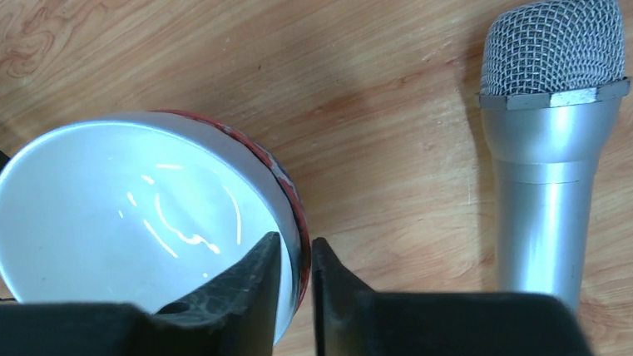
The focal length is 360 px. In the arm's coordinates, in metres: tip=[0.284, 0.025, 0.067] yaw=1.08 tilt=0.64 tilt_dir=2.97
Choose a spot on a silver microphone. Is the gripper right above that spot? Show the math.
Silver microphone: at (556, 82)
Where the gripper would land: (321, 205)
Gap right in the image ≈ 0.090 m
Gap up in the image ≈ 0.061 m
Image right, in the arm's axes = (cos(yaw), sin(yaw)) = (cos(1.08), sin(1.08)) = (0.471, 0.882)
Image up, in the arm's axes = (-sin(yaw), cos(yaw)) = (-0.882, 0.471)
Move = gap right × image right + gap up × image up = 0.090 × (0.471, 0.882) + 0.061 × (-0.882, 0.471) = (-0.011, 0.108) m
Target = tip + move = (0.284, 0.025) + (-0.011, 0.108) = (0.273, 0.133) m
Distance to move = √((-0.011)² + 0.108²) = 0.109 m
Lined up (within 0.02 m)? 0.109 ≥ 0.02, so no
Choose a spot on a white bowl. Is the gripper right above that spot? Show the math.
White bowl: at (137, 199)
Where the gripper would land: (321, 205)
Gap right in the image ≈ -0.076 m
Gap up in the image ≈ 0.013 m
Image right, in the arm's axes = (cos(yaw), sin(yaw)) = (cos(1.08), sin(1.08)) = (0.471, 0.882)
Image up, in the arm's axes = (-sin(yaw), cos(yaw)) = (-0.882, 0.471)
Move = gap right × image right + gap up × image up = -0.076 × (0.471, 0.882) + 0.013 × (-0.882, 0.471) = (-0.047, -0.061) m
Target = tip + move = (0.284, 0.025) + (-0.047, -0.061) = (0.237, -0.036) m
Distance to move = √((-0.047)² + (-0.061)²) = 0.077 m
Lined up (within 0.02 m)? 0.077 ≥ 0.02, so no
